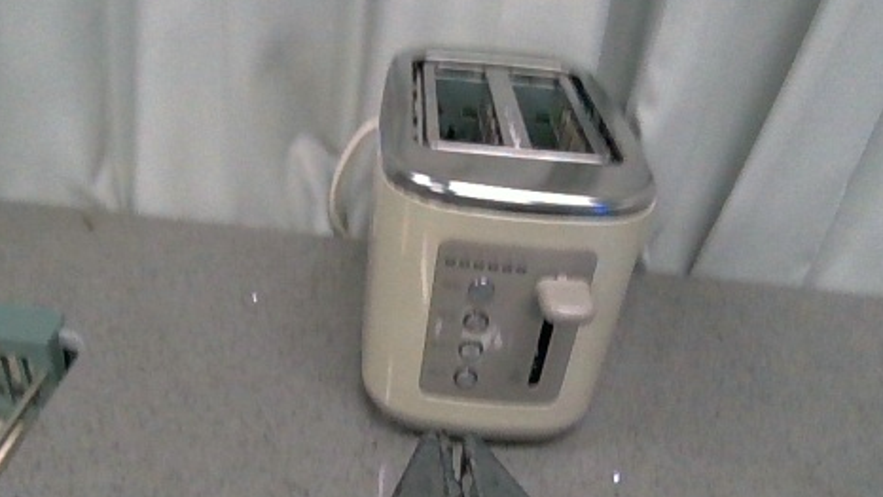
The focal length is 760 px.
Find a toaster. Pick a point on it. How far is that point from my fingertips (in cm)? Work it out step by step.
Where the fingertips would meet: at (447, 437), depth ≈ 10.2 cm
Toaster: at (512, 194), depth ≈ 38.3 cm
Forward = object depth - fingertip depth = 38.3 - 10.2 = 28.1 cm
Right of the fingertips ≈ 6.2 cm
Down from the fingertips ≈ -7.2 cm
Distance = sqrt(forward^2 + right^2 + down^2) = sqrt(28.1^2 + 6.2^2 + (-7.2)^2) = 29.7 cm
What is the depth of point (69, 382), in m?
0.514
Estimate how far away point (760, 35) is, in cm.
55.6
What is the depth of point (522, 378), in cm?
44.3
